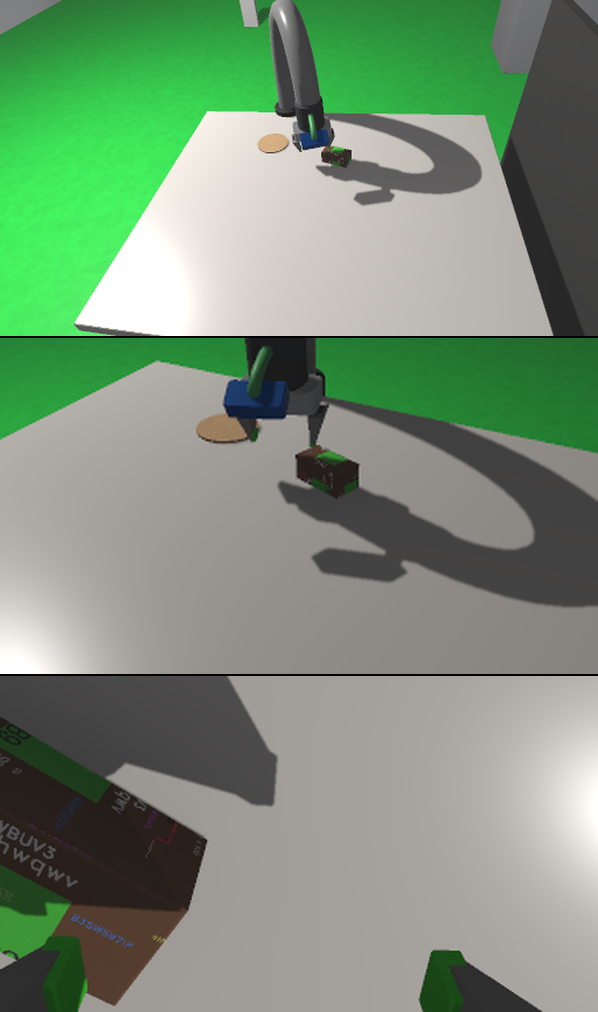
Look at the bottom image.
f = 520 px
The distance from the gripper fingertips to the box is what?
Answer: That's about 5.8 cm.
